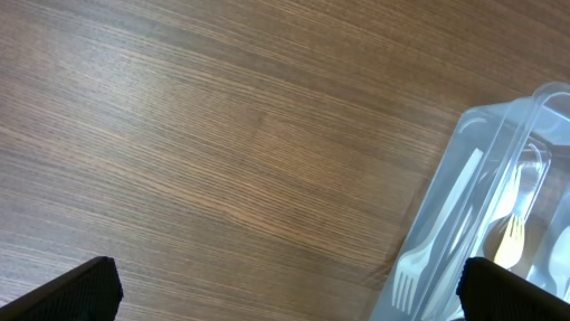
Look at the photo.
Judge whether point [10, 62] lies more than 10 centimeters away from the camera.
yes
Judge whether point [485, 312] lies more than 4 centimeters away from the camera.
yes
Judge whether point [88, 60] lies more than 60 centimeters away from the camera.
no
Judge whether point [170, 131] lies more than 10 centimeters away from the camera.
yes
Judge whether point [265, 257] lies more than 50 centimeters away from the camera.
no
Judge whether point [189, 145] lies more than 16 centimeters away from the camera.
yes
